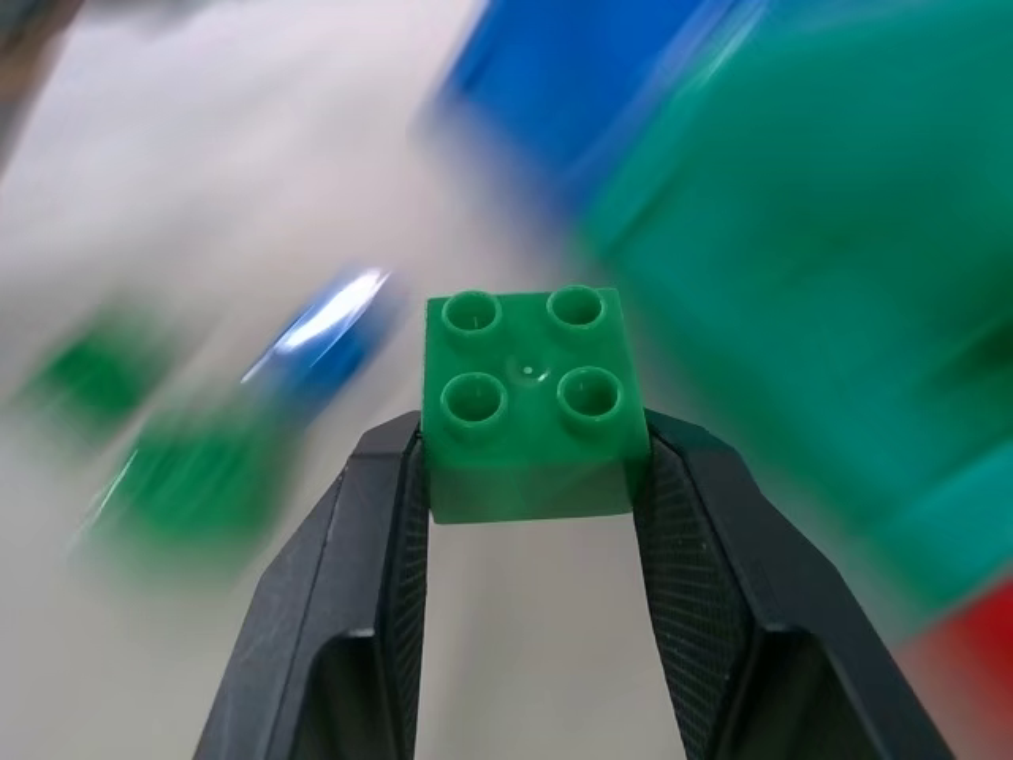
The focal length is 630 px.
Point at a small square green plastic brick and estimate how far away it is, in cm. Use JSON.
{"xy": [534, 406], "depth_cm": 8.9}
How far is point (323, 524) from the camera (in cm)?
6.7
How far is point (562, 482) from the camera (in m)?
0.087
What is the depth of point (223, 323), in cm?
22.0
